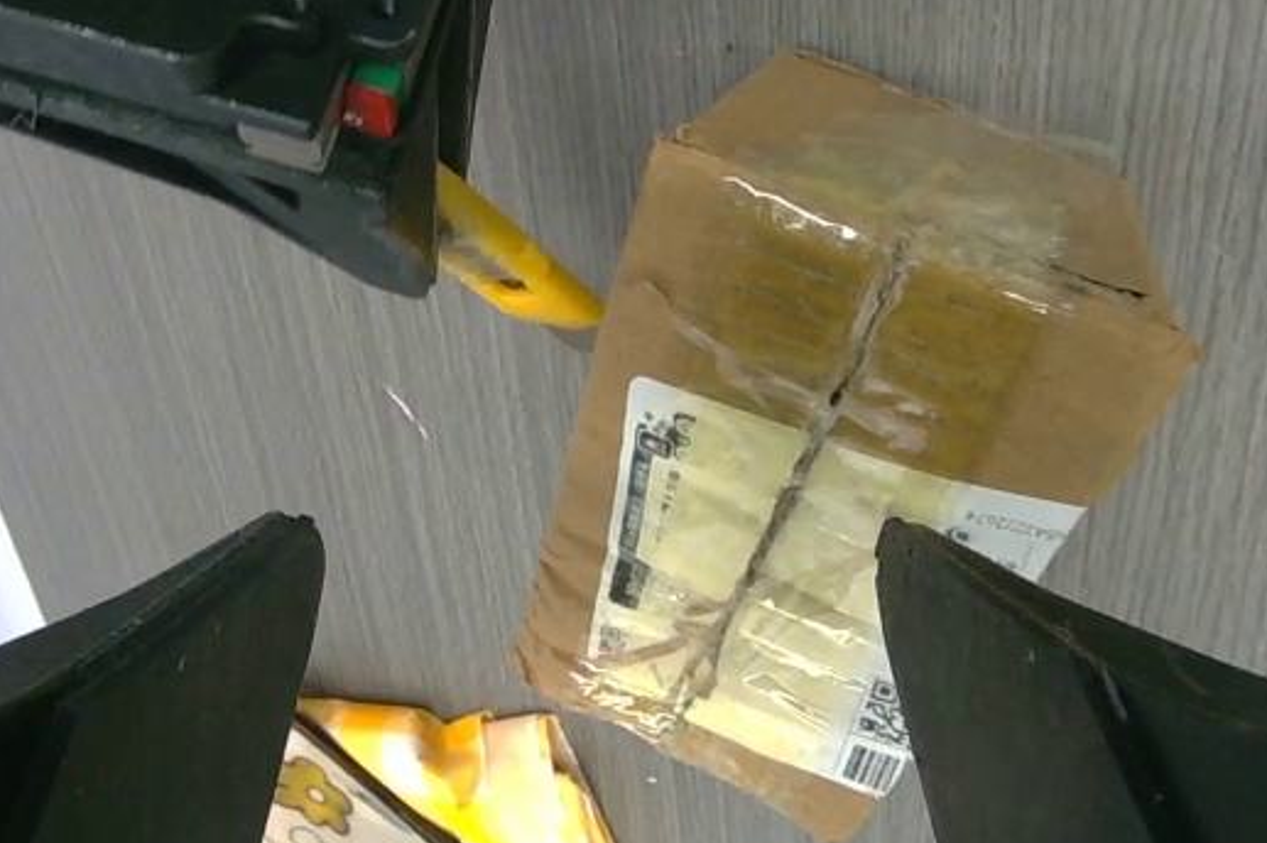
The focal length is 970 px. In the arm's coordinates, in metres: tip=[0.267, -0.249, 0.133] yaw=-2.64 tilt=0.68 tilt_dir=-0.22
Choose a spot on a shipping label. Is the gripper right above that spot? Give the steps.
Shipping label: at (753, 559)
Going straight down, the gripper lands at: (652, 487)
Gap right in the picture ≈ 0.017 m
Gap up in the picture ≈ -0.010 m
Picture right, in the arm's axes = (cos(yaw), sin(yaw)) = (cos(-2.64), sin(-2.64)) = (-0.877, -0.481)
Picture up, in the arm's axes = (-sin(yaw), cos(yaw)) = (0.481, -0.877)
Move = gap right · picture right + gap up · picture up = 0.017 · (-0.877, -0.481) + (-0.010) · (0.481, -0.877) = (-0.020, 0.001) m
Target = tip + move = (0.267, -0.249) + (-0.020, 0.001) = (0.247, -0.248) m
Length of the move = √((-0.020)² + 0.001²) = 0.02002 m
Lined up (within 0.02 m)? 0.02002 ≥ 0.02, so no
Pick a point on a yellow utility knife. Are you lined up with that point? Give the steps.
Yellow utility knife: at (508, 265)
Going straight down, the gripper lands at: (652, 487)
Gap right in the picture ≈ -0.048 m
Gap up in the picture ≈ 0.024 m
Picture right, in the arm's axes = (cos(yaw), sin(yaw)) = (cos(-2.64), sin(-2.64)) = (-0.877, -0.481)
Picture up, in the arm's axes = (-sin(yaw), cos(yaw)) = (0.481, -0.877)
Move = gap right · picture right + gap up · picture up = -0.048 · (-0.877, -0.481) + 0.024 · (0.481, -0.877) = (0.054, 0.002) m
Target = tip + move = (0.267, -0.249) + (0.054, 0.002) = (0.321, -0.247) m
Length of the move = √(0.054² + 0.002²) = 0.054 m
Lined up (within 0.02 m)? 0.054 ≥ 0.02, so no
